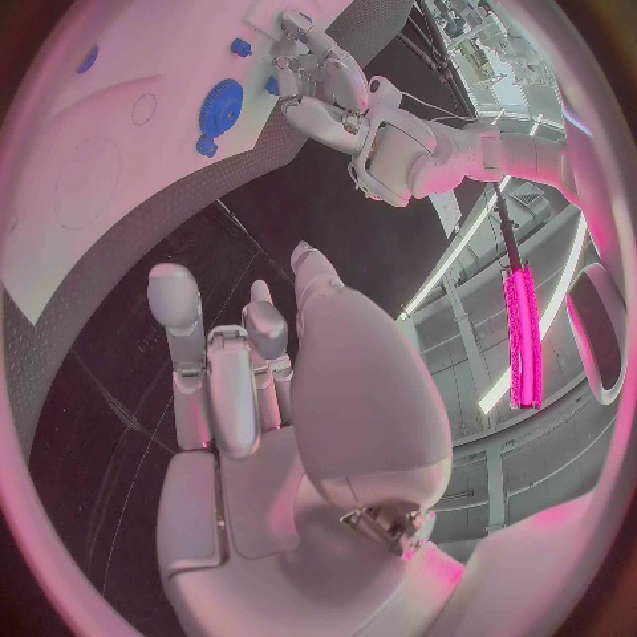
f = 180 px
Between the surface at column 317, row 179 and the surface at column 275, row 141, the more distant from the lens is the surface at column 317, row 179.
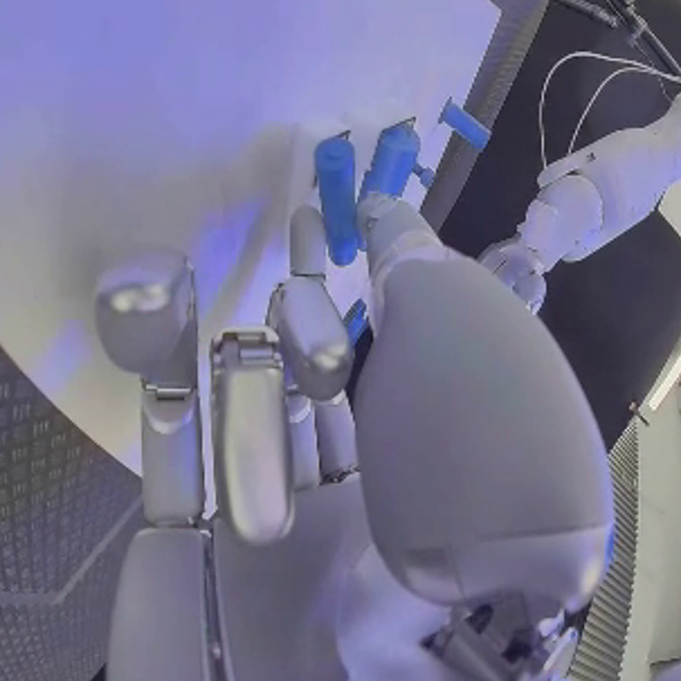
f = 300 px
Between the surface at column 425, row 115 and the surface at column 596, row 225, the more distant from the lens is the surface at column 596, row 225.
